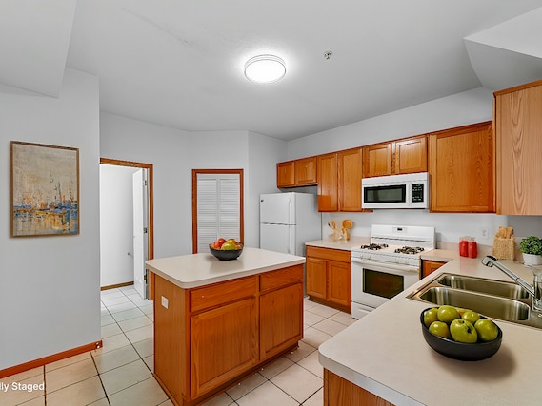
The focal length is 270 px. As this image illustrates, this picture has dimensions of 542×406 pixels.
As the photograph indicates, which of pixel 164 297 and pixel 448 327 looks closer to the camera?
pixel 448 327

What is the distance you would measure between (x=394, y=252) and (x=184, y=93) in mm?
2965

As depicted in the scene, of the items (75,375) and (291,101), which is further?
(291,101)

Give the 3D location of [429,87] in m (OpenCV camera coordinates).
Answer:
(1.70, -1.24, 3.00)

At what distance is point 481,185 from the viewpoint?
2.80 meters

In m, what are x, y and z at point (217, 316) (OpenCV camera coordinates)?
(-0.38, 0.80, 1.91)

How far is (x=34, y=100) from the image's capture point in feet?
7.46

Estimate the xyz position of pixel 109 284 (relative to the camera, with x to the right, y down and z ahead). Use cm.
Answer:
(-275, 139, 452)

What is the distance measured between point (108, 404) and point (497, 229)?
385 centimetres

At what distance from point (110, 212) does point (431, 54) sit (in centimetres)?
484

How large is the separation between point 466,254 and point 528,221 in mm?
615

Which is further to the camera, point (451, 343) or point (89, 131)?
point (89, 131)

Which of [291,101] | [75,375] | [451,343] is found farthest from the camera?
[291,101]

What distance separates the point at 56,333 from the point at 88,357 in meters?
0.36

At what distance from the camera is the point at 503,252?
2.65 m

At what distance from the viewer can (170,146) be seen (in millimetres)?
4147

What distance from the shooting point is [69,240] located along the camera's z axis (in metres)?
2.44

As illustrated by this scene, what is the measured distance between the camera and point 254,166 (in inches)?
178

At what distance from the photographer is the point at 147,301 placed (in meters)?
3.99

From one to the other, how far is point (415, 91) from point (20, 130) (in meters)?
3.86

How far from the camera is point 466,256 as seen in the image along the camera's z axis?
114 inches

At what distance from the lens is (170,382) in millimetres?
1965

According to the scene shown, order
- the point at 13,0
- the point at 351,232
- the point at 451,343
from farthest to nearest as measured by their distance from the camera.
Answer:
the point at 351,232
the point at 13,0
the point at 451,343
